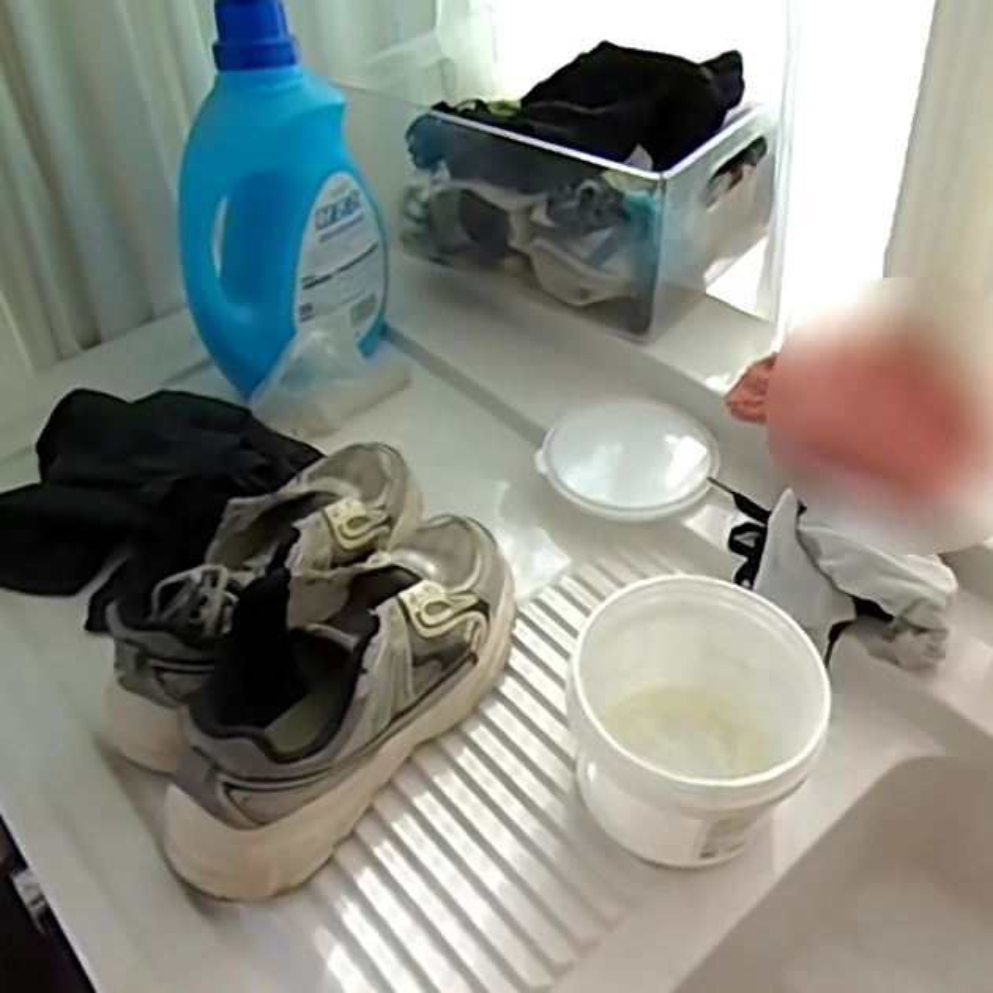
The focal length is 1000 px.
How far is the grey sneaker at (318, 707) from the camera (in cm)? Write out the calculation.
Edges: (483, 526), (164, 853)
True size across the line of sight ≈ 24.6 cm
Size in the image = √((483 - 164)² + (853 - 526)²) = 457 px
Depth = focal length × true size / size in the image = 1000 × 24.6 / 457 = 53.8 cm
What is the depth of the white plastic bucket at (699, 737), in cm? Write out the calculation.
Edges: (697, 575), (697, 867)
True size across the line of sight ≈ 14.9 cm
Size in the image = 867 - 575 = 292 px
Depth = focal length × true size / size in the image = 1000 × 14.9 / 292 = 51.0 cm
